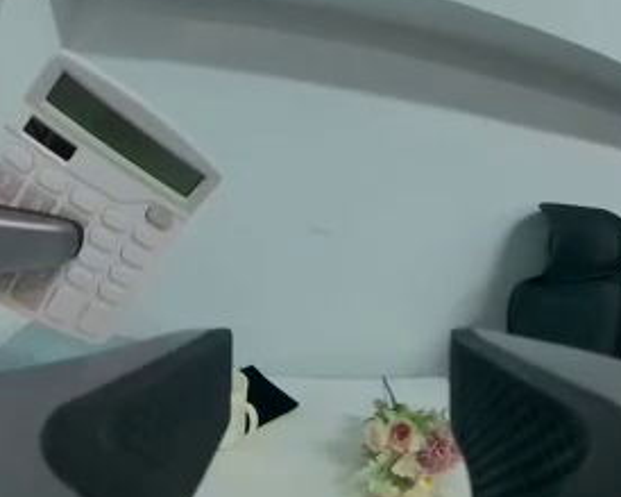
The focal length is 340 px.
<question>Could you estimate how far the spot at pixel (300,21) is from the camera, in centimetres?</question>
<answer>About 57.0 centimetres from the camera.</answer>
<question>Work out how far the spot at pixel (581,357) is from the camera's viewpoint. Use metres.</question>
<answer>Around 0.067 metres.</answer>
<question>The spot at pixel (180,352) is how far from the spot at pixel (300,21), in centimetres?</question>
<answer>Roughly 67.2 centimetres.</answer>
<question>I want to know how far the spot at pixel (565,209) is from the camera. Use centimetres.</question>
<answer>It's 66.2 centimetres away.</answer>
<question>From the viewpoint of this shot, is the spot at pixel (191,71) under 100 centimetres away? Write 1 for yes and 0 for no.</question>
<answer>1</answer>
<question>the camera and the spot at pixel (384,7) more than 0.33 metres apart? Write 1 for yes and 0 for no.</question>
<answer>1</answer>
